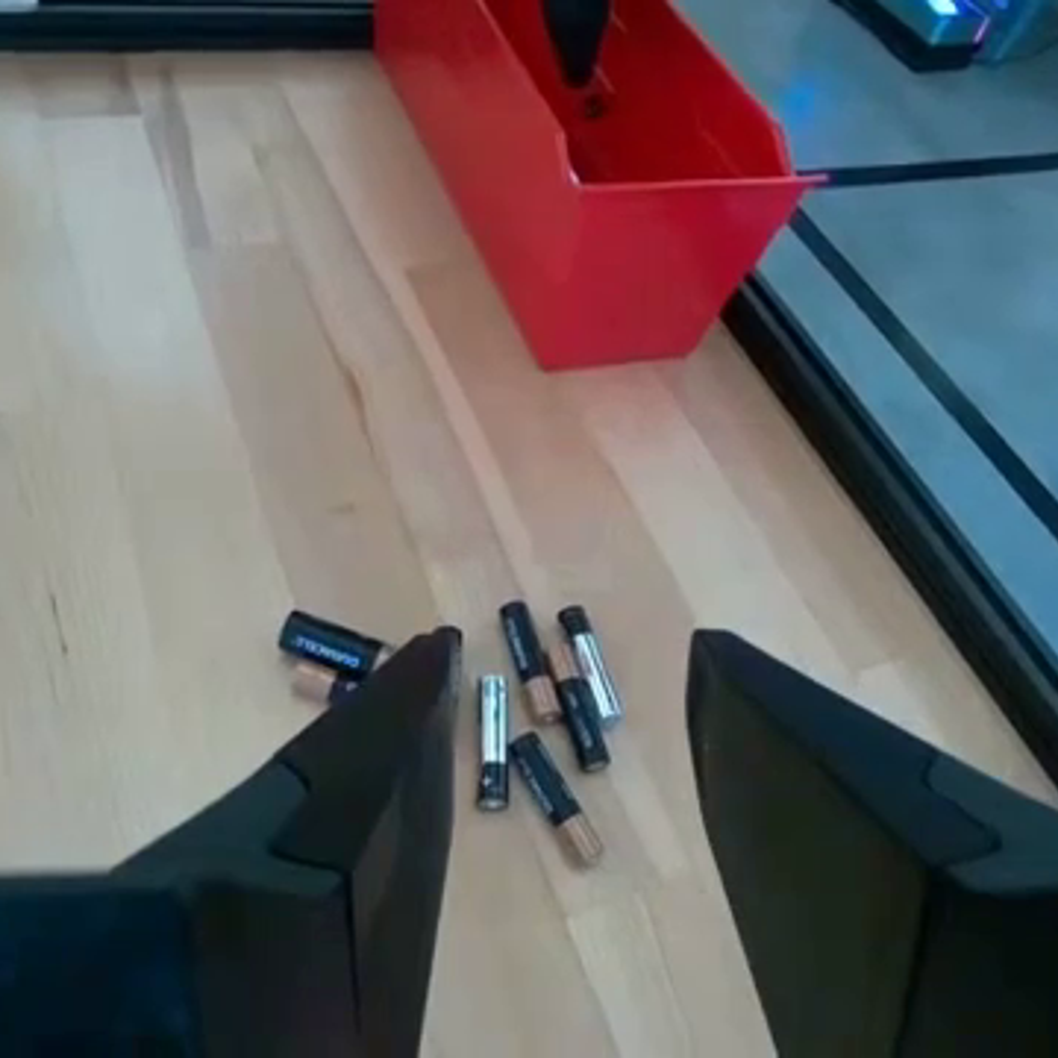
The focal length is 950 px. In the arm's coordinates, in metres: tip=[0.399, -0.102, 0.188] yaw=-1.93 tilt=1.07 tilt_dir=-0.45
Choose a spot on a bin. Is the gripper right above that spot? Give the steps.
Bin: at (624, 189)
Spot straight below the gripper: (396, 1050)
Error right in the picture: about 0.055 m
Error up in the picture: about 0.256 m
Picture right, in the arm's axes = (cos(yaw), sin(yaw)) = (cos(-1.93), sin(-1.93)) = (-0.352, -0.936)
Picture up, in the arm's axes = (-sin(yaw), cos(yaw)) = (0.936, -0.352)
Move = error right * picture right + error up * picture up = 0.055 * (-0.352, -0.936) + 0.256 * (0.936, -0.352) = (0.220, -0.142) m
Goal = tip + move = (0.399, -0.102) + (0.220, -0.142) = (0.619, -0.244) m
Length of the move = sqrt(0.220^2 + (-0.142)^2) = 0.262 m
Lined up (within 0.02 m)? 0.262 >= 0.02, so no
